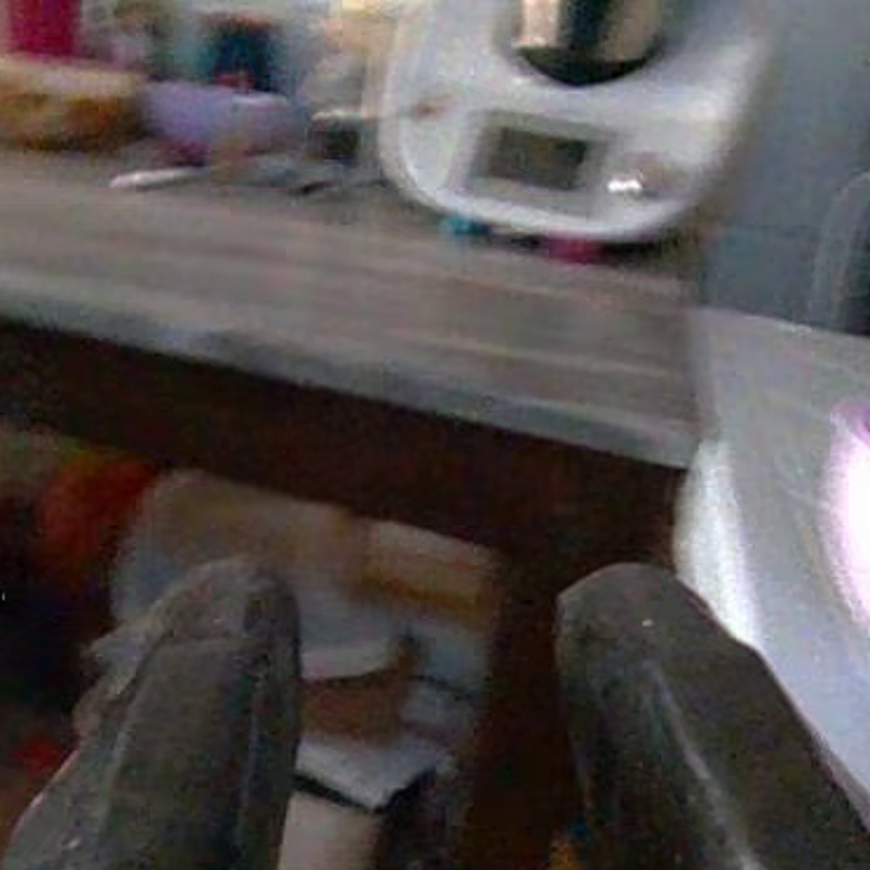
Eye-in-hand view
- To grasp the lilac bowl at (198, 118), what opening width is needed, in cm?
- 5.6 cm
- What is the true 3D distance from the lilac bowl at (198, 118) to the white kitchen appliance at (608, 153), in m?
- 0.399 m
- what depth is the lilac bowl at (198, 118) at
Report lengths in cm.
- 91.0 cm
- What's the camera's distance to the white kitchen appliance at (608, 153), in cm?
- 75.7 cm
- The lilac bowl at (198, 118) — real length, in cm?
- 14.8 cm
